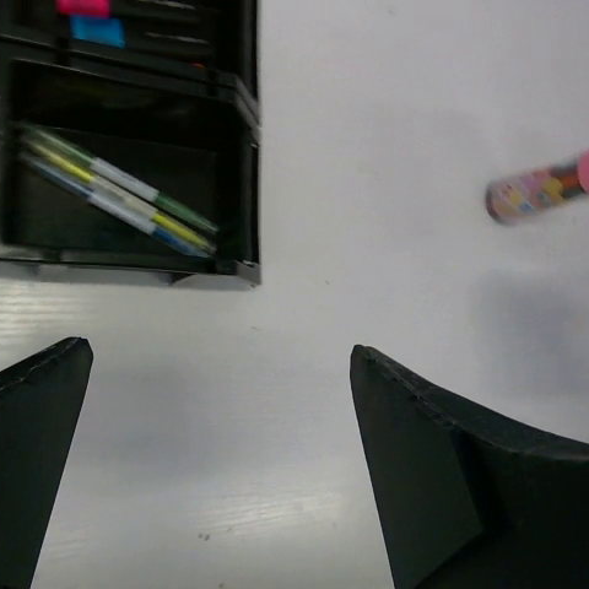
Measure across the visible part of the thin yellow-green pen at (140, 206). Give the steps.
Real size ≈ 14.9 cm
Edges: (24, 143), (214, 247)
Size in the image = √((214 - 24)² + (247 - 143)²) = 217 px
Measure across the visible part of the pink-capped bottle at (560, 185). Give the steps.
Real size ≈ 3.6 cm
Edges: (555, 164), (566, 203)
Size in the image = √((566 - 555)² + (203 - 164)²) = 41 px
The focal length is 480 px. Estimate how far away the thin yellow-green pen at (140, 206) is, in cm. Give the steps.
Distance = focal length · real size / size in the image = 480 · 14.9 / 217 = 33.0 cm
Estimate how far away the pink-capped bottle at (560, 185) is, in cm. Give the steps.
Distance = focal length · real size / size in the image = 480 · 3.6 / 41 = 42.1 cm
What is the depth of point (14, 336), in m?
0.32
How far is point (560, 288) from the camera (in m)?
0.53
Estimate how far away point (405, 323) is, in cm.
44.0
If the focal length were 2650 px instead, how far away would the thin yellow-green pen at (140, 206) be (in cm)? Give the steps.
Distance = focal length · real size / size in the image = 2650 · 14.9 / 217 = 182.0 cm
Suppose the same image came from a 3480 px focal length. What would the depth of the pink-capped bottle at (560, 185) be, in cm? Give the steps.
Distance = focal length · real size / size in the image = 3480 · 3.6 / 41 = 305.6 cm
